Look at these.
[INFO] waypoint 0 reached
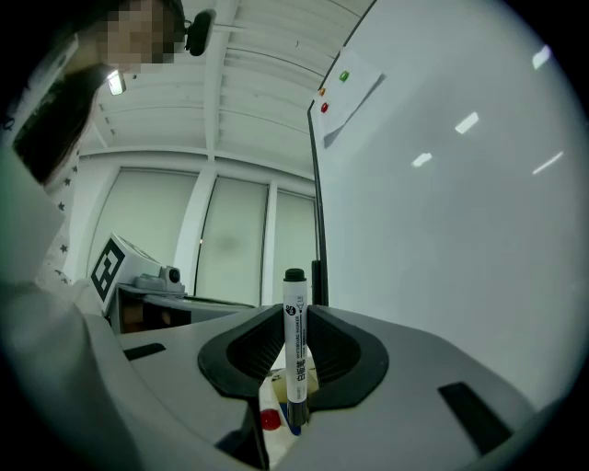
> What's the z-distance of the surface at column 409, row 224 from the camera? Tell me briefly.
Looks like 0.11 m.
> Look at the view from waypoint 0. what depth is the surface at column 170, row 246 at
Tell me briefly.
1.36 m.
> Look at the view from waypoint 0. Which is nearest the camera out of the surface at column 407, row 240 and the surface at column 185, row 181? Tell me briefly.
The surface at column 407, row 240.
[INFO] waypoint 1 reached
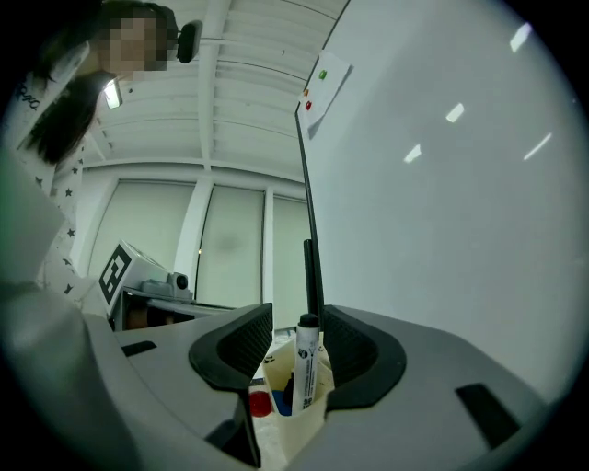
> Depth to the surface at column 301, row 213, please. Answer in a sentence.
It's about 2.19 m away.
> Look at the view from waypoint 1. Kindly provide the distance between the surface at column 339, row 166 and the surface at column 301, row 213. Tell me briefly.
Roughly 2.01 m in a straight line.
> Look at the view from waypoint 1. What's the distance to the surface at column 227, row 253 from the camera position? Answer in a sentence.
I'd say 1.60 m.
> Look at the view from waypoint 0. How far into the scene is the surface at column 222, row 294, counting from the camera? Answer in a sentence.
I'd estimate 1.45 m.
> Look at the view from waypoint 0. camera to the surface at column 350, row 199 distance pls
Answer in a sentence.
Its depth is about 0.20 m.
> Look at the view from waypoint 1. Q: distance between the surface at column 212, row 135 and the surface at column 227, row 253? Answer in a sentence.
That's roughly 1.50 m.
